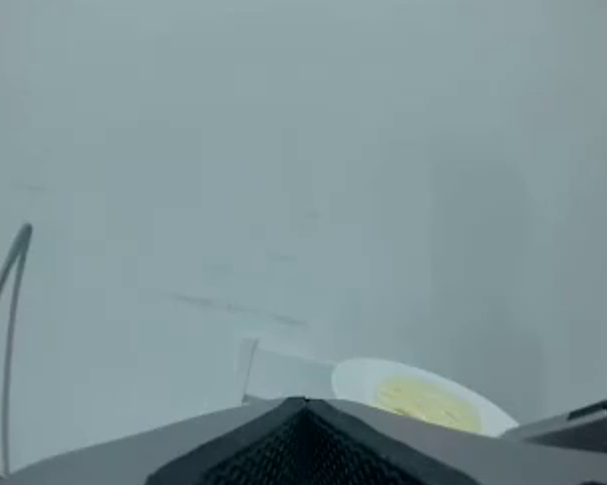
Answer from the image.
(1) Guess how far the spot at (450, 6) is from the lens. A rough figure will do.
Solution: 0.54 metres.
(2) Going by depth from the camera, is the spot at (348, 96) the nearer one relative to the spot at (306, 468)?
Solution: No.
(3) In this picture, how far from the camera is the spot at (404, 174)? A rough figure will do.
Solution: 0.55 metres.
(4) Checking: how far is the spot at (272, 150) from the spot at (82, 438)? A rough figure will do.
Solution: 0.80 metres.
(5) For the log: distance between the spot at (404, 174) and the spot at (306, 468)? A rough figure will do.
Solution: 0.53 metres.
